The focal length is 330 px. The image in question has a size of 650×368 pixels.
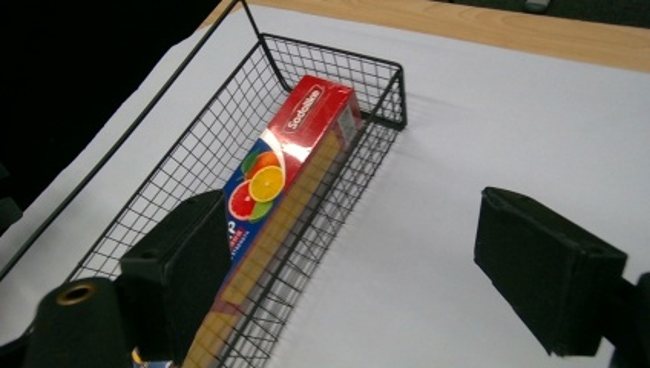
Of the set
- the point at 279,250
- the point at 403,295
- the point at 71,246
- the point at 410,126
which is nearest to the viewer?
the point at 403,295

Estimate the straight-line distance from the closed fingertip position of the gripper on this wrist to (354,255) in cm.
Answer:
16.8

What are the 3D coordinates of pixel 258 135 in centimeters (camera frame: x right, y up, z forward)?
(-7.1, 5.1, 35.6)

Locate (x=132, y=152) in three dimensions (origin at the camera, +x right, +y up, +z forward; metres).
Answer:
(-0.228, 0.037, 0.394)

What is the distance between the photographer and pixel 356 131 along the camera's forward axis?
12.35 inches

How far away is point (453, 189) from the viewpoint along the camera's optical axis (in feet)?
0.91

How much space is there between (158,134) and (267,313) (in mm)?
258

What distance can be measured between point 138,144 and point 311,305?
0.949 feet

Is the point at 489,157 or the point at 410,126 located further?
the point at 410,126

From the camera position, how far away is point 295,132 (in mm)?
271

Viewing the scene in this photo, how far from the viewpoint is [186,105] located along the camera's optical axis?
0.41 metres

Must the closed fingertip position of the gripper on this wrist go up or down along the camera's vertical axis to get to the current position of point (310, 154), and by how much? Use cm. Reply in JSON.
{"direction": "up", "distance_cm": 3.0}

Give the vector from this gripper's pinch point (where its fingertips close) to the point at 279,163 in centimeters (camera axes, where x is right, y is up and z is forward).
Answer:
(-4.4, 2.2, 14.8)

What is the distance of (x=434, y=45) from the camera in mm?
348

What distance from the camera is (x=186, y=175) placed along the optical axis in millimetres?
356

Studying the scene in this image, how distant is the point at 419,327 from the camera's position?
0.24 meters

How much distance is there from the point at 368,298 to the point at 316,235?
0.07 meters

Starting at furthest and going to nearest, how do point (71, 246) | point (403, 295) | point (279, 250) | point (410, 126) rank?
point (71, 246) → point (410, 126) → point (279, 250) → point (403, 295)

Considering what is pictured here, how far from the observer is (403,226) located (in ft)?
0.89

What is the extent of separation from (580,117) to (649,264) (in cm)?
12.2

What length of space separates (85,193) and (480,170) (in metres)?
0.42

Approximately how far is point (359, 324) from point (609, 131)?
250 millimetres

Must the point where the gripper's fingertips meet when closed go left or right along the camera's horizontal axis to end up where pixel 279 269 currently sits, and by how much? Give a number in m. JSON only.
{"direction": "left", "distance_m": 0.036}

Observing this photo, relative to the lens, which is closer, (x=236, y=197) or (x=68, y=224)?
(x=236, y=197)

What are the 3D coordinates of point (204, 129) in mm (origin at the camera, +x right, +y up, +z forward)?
(-137, 62, 381)

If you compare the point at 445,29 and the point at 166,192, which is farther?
the point at 445,29

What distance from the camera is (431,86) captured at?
326 mm
